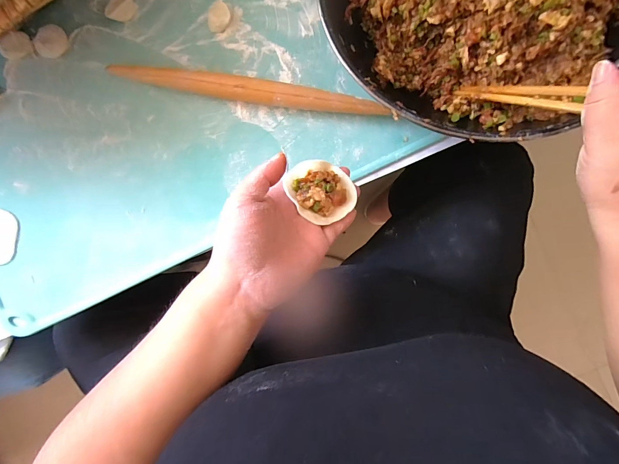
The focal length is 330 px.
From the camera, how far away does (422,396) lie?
7.16 inches

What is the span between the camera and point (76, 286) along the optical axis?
39.1 centimetres

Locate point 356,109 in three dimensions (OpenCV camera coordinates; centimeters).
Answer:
(5.3, -13.7, 37.3)

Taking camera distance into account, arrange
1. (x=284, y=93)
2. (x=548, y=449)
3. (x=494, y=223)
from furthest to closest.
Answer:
1. (x=494, y=223)
2. (x=284, y=93)
3. (x=548, y=449)

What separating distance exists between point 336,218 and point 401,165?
0.148m

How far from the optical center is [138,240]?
390 millimetres

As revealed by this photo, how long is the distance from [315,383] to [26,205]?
0.407 metres

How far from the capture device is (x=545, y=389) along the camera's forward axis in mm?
189

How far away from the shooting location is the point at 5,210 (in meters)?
0.393

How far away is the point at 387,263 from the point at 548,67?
26.5 centimetres

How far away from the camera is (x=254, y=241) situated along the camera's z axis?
0.227m

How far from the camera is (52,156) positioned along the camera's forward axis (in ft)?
1.284

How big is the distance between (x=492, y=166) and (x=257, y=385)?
41.7 cm

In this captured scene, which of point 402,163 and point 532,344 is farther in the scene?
point 532,344

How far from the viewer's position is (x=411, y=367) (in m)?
0.201

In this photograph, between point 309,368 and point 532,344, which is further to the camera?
point 532,344

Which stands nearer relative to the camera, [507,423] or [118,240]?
[507,423]

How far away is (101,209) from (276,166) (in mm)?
264

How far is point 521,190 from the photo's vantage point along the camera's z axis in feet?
1.523

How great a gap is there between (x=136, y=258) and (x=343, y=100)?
0.301 meters

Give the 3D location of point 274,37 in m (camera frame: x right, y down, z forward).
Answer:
(-0.041, -0.231, 0.394)

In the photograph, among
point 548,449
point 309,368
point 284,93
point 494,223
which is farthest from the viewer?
point 494,223

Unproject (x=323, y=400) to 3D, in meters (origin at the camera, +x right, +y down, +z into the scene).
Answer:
(0.008, 0.094, 0.185)
